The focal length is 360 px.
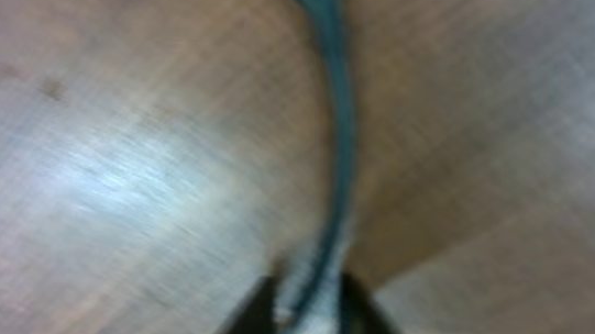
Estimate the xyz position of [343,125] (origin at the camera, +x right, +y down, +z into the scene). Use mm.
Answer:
(11, -9, 81)

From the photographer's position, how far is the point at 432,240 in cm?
8.8

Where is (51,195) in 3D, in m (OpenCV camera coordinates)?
(-0.066, 0.008, 0.098)

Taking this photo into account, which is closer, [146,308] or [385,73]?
[385,73]

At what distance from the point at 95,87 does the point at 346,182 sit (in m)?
0.06

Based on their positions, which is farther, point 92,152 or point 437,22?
point 92,152

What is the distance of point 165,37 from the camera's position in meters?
0.08

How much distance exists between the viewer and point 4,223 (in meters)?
0.10

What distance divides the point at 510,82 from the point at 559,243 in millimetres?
42

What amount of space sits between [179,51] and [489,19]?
0.218 ft

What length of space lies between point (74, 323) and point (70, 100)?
7.1 cm

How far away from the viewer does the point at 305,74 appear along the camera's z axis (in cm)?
7.9

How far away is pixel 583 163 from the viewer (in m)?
0.08

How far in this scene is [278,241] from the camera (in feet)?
0.31

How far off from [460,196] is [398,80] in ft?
0.10

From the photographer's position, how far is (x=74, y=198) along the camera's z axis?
98 millimetres

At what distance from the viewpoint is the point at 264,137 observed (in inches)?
3.34

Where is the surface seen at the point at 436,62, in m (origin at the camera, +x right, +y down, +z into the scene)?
(0.029, -0.022, 0.074)

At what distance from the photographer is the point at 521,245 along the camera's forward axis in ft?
0.28

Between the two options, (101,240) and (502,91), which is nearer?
(502,91)
